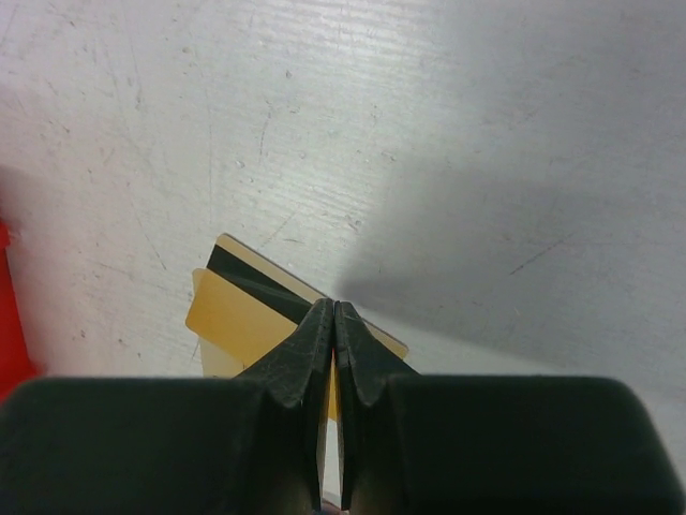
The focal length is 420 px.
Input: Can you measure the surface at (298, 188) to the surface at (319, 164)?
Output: About 1.2 cm.
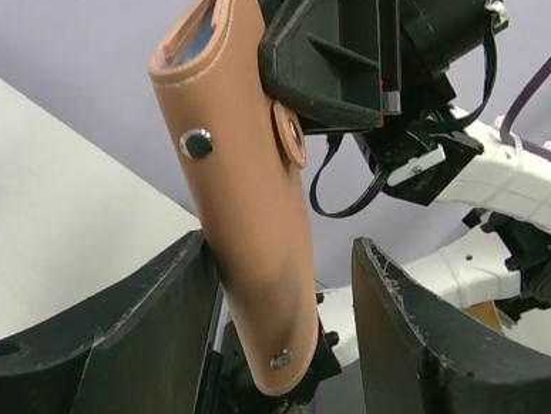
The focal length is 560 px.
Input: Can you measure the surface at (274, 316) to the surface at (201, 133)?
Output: About 5.6 cm.
